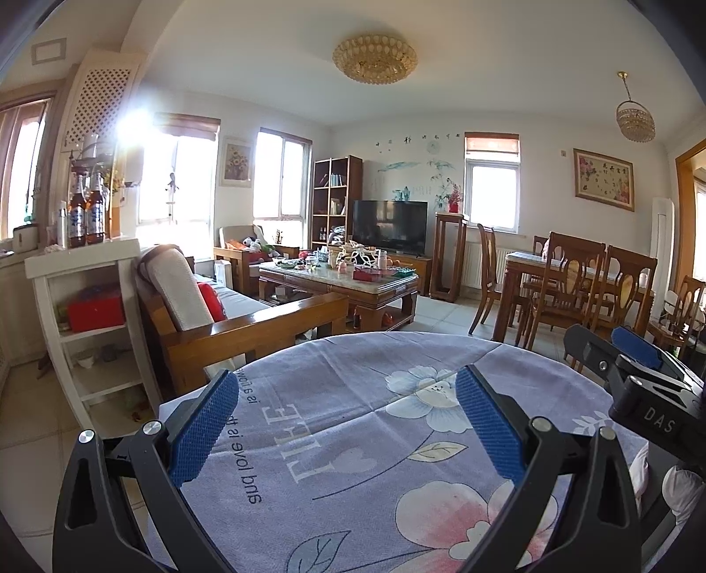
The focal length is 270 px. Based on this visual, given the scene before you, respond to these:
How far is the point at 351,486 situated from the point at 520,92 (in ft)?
12.560

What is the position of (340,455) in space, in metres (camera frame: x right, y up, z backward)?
(-0.007, -0.154, -0.230)

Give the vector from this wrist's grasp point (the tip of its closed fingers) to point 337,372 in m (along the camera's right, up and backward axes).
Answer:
(-0.014, -0.074, -0.243)

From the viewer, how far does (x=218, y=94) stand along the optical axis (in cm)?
270.7

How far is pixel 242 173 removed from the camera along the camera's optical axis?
3447 mm

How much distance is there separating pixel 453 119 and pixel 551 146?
1.518 meters

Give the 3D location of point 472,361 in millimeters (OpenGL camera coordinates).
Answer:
(205, -109, -404)

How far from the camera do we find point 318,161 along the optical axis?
4396 millimetres

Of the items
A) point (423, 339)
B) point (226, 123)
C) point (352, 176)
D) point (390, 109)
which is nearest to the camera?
point (423, 339)

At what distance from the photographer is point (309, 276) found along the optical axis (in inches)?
90.37

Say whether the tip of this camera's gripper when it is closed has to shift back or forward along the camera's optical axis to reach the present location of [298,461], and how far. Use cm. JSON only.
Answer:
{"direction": "forward", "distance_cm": 8.9}

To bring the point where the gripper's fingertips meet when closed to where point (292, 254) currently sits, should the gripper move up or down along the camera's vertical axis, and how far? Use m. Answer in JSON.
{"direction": "up", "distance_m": 0.556}

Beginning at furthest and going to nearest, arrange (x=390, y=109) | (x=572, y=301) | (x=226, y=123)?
(x=390, y=109) > (x=226, y=123) > (x=572, y=301)

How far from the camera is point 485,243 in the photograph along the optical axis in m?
2.159

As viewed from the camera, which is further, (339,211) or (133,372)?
(339,211)

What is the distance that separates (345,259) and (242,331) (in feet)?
5.894

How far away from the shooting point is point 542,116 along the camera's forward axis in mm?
2397

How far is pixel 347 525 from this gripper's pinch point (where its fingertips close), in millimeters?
143

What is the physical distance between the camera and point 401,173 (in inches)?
154.20

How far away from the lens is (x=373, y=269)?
230.8 cm

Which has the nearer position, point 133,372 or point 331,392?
point 331,392

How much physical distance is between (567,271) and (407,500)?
6.175ft

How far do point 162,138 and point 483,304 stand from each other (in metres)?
4.025

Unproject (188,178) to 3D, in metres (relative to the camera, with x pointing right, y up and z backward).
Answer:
(-2.029, 1.495, -2.829)

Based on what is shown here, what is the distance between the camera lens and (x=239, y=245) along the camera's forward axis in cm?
327.8

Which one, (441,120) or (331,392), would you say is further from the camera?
(441,120)

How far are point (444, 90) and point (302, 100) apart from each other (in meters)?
2.058
